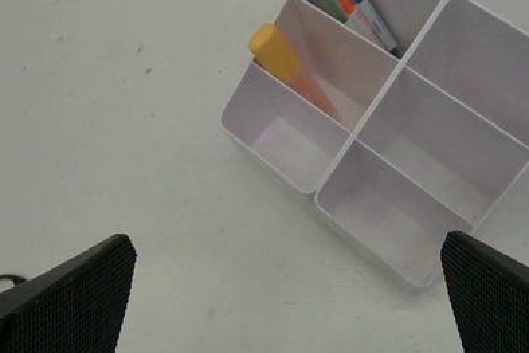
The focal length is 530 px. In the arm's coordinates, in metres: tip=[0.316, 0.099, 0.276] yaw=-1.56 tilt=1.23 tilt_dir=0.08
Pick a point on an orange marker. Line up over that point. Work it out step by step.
Orange marker: pixel (277, 54)
Where the gripper would land: (362, 311)
Offset right in the picture: about -0.042 m
Offset up in the picture: about 0.161 m
Picture right, in the arm's axes = (cos(yaw), sin(yaw)) = (cos(-1.56), sin(-1.56)) = (0.011, -1.000)
Picture up, in the arm's axes = (-sin(yaw), cos(yaw)) = (1.000, 0.011)
Move = offset right * picture right + offset up * picture up = -0.042 * (0.011, -1.000) + 0.161 * (1.000, 0.011) = (0.161, 0.044) m
Target = tip + move = (0.316, 0.099) + (0.161, 0.044) = (0.477, 0.143) m
Length of the move = sqrt(0.161^2 + 0.044^2) = 0.167 m
Lined up before the move (within 0.02 m)? 0.167 >= 0.02, so no
